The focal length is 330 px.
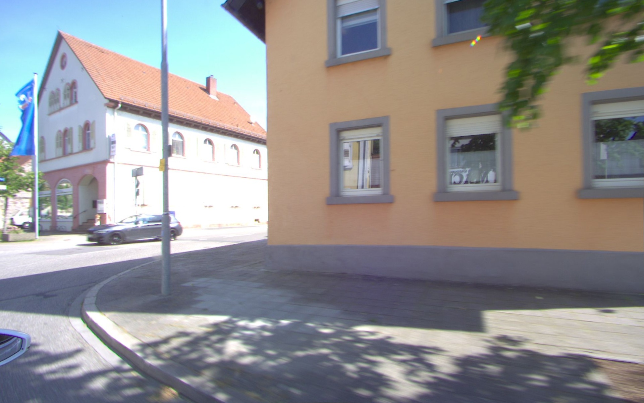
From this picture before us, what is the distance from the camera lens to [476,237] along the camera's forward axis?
596cm

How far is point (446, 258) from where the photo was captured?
19.8 ft

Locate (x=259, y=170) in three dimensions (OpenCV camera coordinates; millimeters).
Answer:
(-6310, -3556, 33137)

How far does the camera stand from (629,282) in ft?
16.7

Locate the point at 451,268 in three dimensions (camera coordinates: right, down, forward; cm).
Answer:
(237, 107, 604)

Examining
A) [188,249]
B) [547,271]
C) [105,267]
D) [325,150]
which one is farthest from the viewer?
[188,249]

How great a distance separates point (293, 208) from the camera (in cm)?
728

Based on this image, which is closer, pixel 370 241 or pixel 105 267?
pixel 370 241

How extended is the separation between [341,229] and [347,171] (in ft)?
4.00

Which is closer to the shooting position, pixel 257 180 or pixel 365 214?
pixel 365 214

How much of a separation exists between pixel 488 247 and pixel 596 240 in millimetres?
1565

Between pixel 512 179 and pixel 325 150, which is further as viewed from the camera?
pixel 325 150

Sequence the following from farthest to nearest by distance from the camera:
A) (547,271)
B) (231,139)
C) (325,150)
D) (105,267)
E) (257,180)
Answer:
(257,180), (231,139), (105,267), (325,150), (547,271)

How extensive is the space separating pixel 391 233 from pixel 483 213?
1686 millimetres

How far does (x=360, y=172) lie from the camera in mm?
7041

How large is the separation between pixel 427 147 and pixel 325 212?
2.41 metres

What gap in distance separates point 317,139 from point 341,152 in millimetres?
586

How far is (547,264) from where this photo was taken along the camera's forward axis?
5509 millimetres

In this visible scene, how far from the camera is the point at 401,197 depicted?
644 cm

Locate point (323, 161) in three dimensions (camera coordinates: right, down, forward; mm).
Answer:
(19, -941, 7042)

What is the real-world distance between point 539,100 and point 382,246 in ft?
13.1

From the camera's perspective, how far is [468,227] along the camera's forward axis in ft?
19.7

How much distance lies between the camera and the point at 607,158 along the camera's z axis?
5471mm
